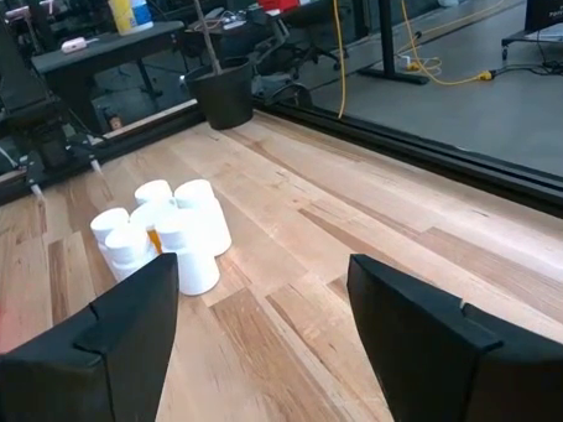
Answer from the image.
The white cap at [113, 218] is out of line with the gripper, and to fix that it must be moved in the image to the right.
As the camera sees it, getting the white cap at [113, 218] to the white-capped bottle at [178, 225] takes a move of 67 mm right, 4 mm down and 43 mm back.
